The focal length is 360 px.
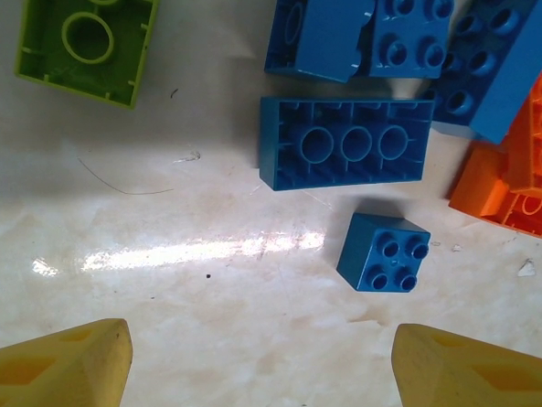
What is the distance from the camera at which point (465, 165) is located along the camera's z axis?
0.18 meters

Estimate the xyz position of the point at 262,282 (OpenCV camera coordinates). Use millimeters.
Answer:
(-4, 37, 168)

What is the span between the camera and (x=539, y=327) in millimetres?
253

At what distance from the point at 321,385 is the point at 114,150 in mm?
167

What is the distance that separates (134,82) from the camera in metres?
0.10

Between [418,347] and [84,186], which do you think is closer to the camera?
[418,347]

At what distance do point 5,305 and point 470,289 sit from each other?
23.7 centimetres

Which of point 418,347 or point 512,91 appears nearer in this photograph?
point 418,347

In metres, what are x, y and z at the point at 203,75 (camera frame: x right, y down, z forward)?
(-0.025, -0.047, 0.131)

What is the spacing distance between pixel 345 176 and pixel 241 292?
7.2cm

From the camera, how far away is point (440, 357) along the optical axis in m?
0.07

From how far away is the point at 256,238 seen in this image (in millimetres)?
160

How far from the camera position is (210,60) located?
13.0 centimetres

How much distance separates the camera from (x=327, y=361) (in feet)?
0.65

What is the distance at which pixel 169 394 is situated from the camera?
17.2 cm

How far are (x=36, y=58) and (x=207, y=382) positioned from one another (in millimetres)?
156

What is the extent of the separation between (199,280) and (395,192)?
0.10m

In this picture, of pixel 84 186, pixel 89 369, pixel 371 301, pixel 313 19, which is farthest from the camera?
pixel 371 301

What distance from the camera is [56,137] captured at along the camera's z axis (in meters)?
0.12

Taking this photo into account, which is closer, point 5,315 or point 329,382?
point 5,315

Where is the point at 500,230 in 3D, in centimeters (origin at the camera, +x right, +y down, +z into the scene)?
(13.2, 1.6, 20.8)

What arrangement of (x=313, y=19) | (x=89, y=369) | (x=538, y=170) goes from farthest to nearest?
(x=538, y=170), (x=313, y=19), (x=89, y=369)

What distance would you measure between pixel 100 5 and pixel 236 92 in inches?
2.12
